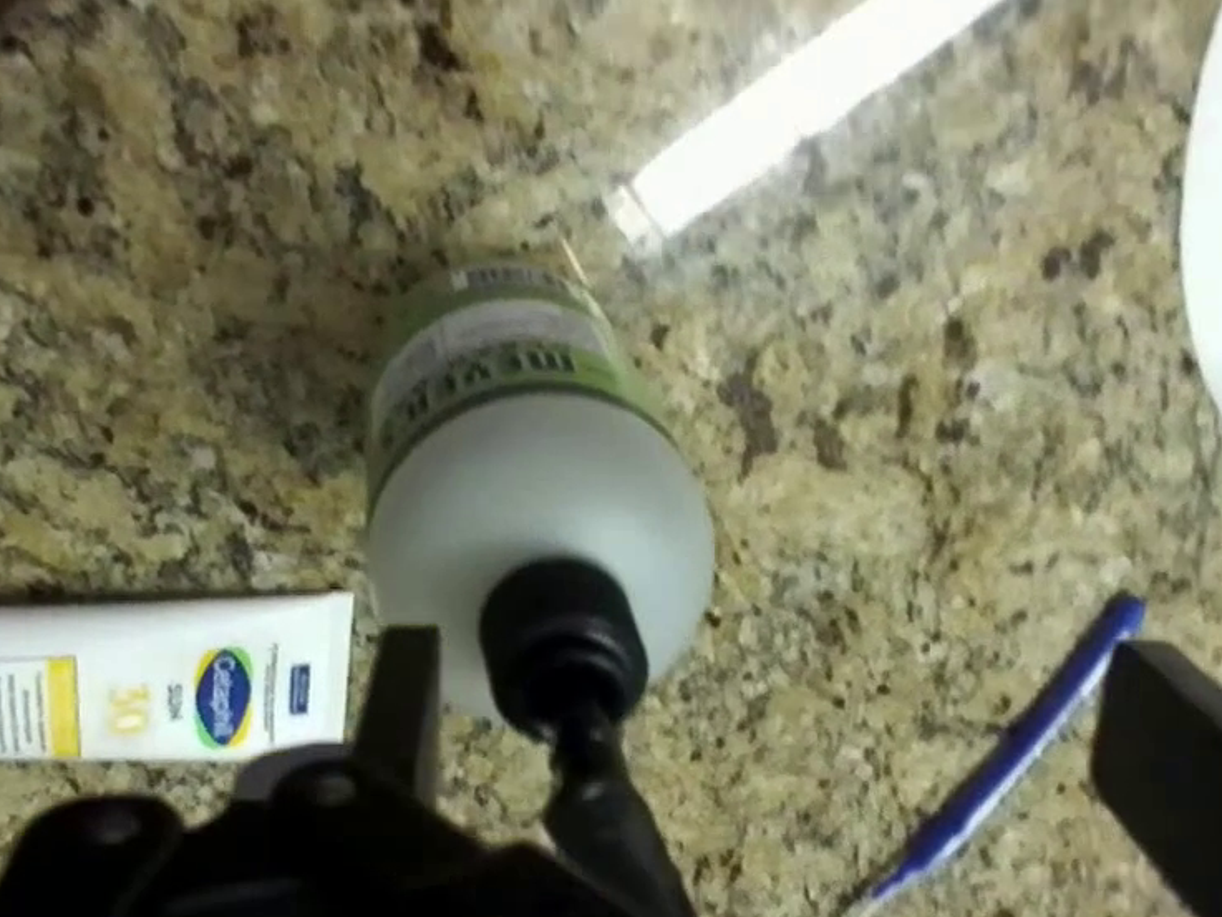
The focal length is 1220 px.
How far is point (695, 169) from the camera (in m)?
0.313
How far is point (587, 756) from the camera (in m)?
0.181
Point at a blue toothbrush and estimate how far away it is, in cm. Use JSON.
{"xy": [964, 810], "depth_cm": 42.5}
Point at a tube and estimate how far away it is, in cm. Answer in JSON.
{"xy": [204, 682], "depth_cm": 35.3}
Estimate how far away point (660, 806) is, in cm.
41.6
